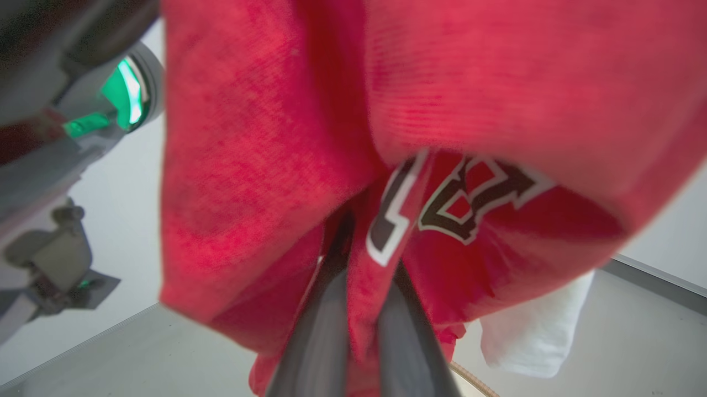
How far into the scene is point (189, 352), counting from the camera?
56.9 cm.
Which is closest to the camera between point (146, 277) and point (99, 172)?
Point (99, 172).
What's the distance from my viewpoint to point (643, 373)?
46.6 cm.
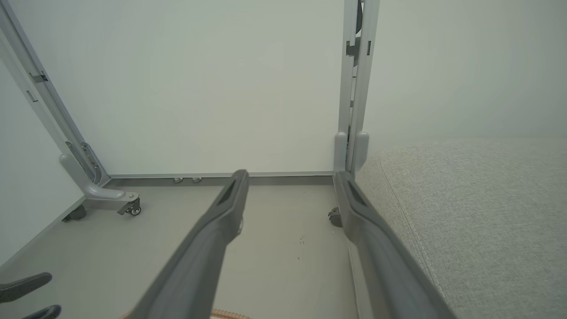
How far into the scene is point (52, 141), counting from the camera?
67.3 cm.
Which is closest to the camera between point (520, 250) and point (240, 28)?
Point (520, 250).
What's the distance from my viewpoint to point (324, 274)?
55.6 cm.
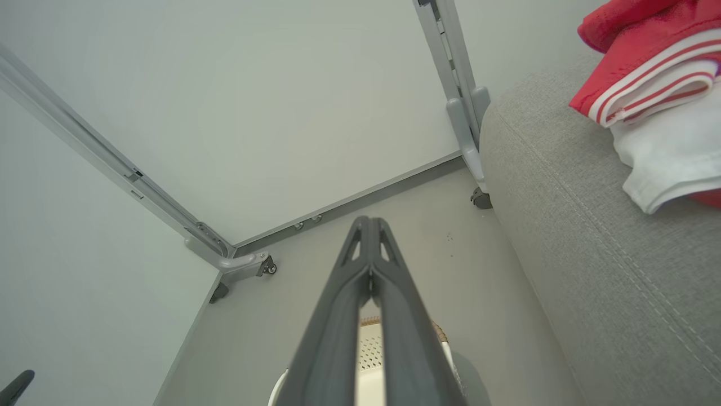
How far into the scene is point (475, 241), counting from the camera?
66.5 cm.
Which is closest to the camera between point (169, 125) and point (299, 22)?
Point (299, 22).
What's the distance from my viewpoint to point (142, 164)?
87.9 cm.
